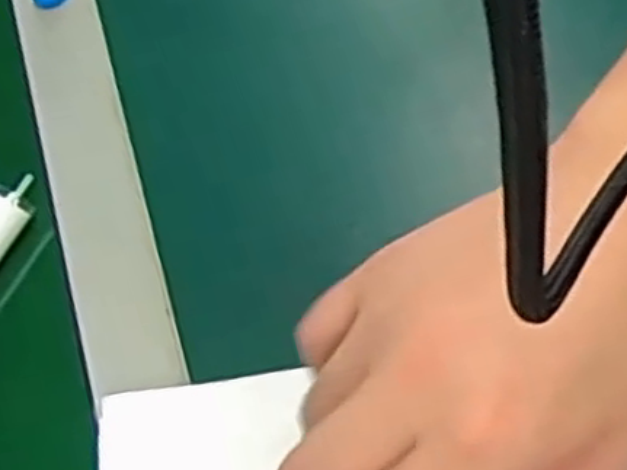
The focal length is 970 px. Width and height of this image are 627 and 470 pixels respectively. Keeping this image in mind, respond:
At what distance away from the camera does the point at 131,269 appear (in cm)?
42.6

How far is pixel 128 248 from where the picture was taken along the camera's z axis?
431mm

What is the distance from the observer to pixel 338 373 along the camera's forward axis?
298mm

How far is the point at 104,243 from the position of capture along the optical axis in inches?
16.98

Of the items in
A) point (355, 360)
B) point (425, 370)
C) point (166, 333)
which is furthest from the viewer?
point (166, 333)

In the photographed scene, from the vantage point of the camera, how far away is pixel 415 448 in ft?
0.843

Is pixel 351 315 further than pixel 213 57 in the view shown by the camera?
No

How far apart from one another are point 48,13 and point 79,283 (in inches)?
5.79

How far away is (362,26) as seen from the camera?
45.0cm

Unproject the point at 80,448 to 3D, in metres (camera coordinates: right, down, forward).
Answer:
(-0.117, 0.108, 0.501)

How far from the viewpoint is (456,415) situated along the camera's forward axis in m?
0.255

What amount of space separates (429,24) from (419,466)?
0.236 m

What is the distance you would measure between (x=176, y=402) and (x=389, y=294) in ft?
0.453

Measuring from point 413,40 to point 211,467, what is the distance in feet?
0.667

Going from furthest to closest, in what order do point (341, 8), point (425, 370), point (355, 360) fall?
point (341, 8)
point (355, 360)
point (425, 370)

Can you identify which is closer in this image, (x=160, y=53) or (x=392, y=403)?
(x=392, y=403)

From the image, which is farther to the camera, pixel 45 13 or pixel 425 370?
pixel 45 13

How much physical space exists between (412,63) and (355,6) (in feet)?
0.143

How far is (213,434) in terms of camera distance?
38.2cm

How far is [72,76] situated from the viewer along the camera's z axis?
46.8cm

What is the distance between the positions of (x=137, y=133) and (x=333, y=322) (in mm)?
187

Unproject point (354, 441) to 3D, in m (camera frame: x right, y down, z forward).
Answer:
(0.011, 0.057, 0.267)

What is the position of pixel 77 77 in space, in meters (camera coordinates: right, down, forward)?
(-0.110, -0.074, 0.469)
